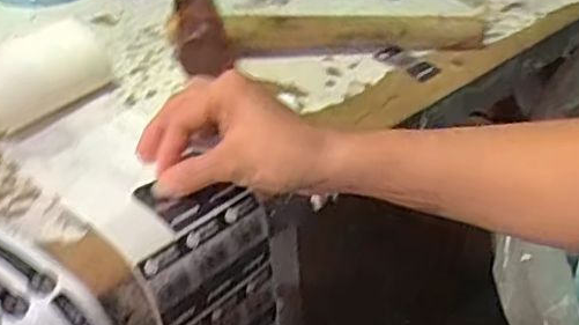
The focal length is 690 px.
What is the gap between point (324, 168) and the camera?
1.381 ft

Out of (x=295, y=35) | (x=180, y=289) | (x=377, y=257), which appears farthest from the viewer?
(x=377, y=257)

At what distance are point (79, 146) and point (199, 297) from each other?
140mm

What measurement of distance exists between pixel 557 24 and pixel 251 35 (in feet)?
1.10

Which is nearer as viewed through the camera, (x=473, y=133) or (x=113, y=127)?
(x=473, y=133)

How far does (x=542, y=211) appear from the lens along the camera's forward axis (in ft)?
1.35

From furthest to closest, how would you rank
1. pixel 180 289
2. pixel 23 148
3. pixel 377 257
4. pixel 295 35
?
1. pixel 377 257
2. pixel 295 35
3. pixel 23 148
4. pixel 180 289

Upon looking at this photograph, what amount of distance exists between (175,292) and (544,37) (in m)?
0.49

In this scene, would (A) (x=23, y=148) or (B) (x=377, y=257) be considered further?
(B) (x=377, y=257)

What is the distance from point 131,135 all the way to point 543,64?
474 millimetres

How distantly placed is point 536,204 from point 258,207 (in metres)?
0.17

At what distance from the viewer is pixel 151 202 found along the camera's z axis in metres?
0.44

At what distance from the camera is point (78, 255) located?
1.315 ft

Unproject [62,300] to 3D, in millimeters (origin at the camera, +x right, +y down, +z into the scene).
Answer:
(-126, 76, 379)

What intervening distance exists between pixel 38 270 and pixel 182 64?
0.23 meters

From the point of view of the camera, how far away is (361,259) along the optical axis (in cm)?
104.9

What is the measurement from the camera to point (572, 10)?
752 millimetres

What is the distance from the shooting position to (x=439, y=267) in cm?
99.8

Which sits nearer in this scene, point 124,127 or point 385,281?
point 124,127

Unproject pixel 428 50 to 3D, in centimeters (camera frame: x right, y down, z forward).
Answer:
(12.4, -10.0, 61.8)

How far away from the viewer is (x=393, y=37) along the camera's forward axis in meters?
0.60

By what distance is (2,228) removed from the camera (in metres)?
0.41

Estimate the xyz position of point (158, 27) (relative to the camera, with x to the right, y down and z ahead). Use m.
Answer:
(-0.120, -0.124, 0.625)
